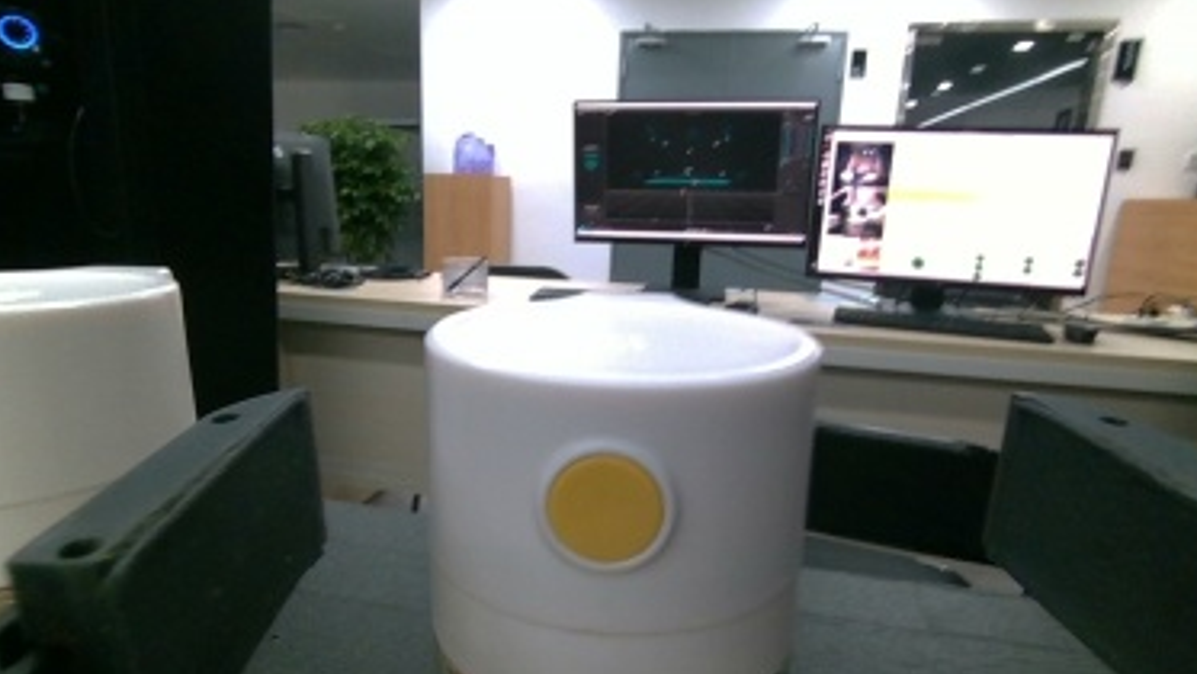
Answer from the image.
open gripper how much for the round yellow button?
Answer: Approx. 14 millimeters
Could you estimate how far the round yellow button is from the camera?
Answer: Approx. 83 millimeters
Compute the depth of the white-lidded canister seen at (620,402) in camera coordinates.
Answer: Approx. 80 millimeters
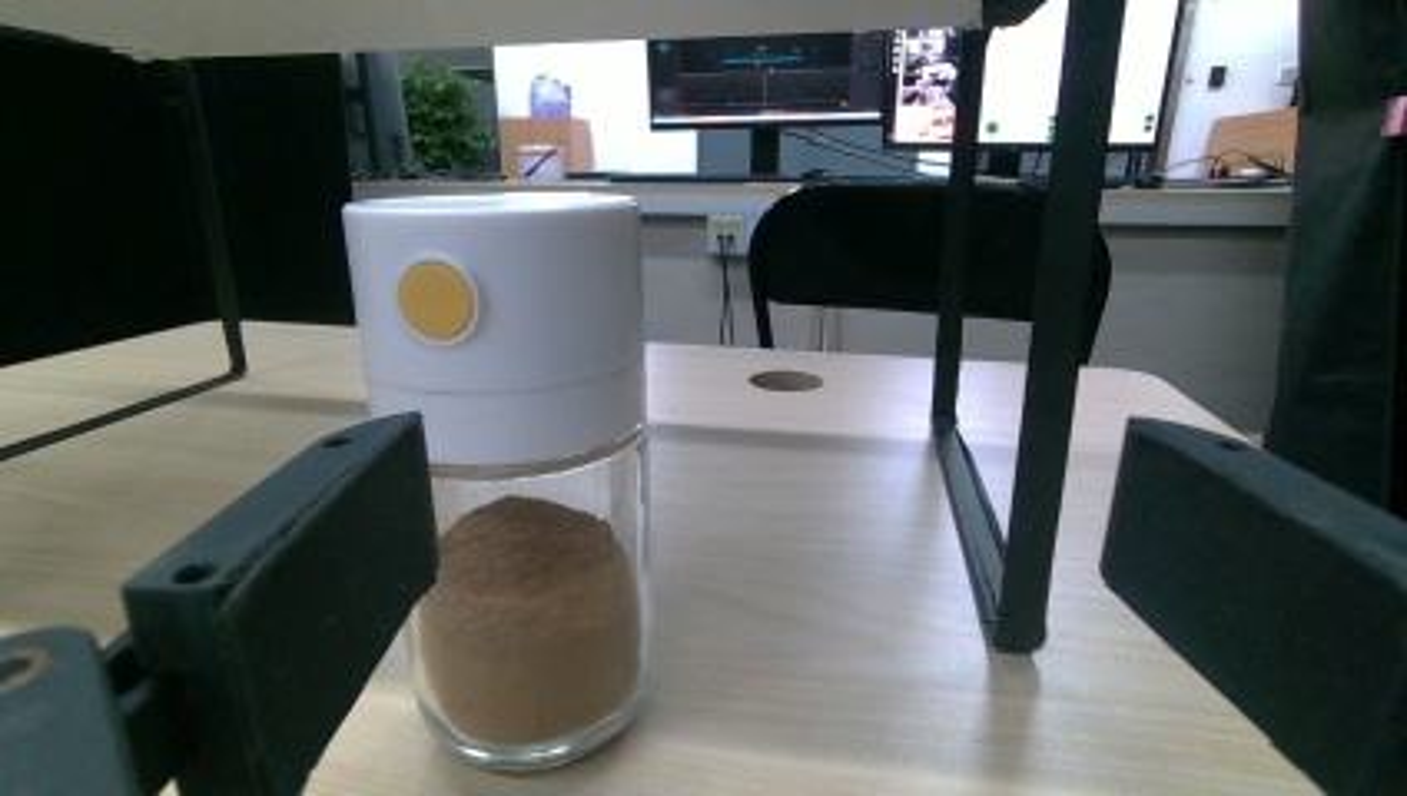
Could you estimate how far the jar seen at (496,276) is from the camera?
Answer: Approx. 128 millimeters
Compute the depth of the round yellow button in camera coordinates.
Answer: Approx. 128 millimeters
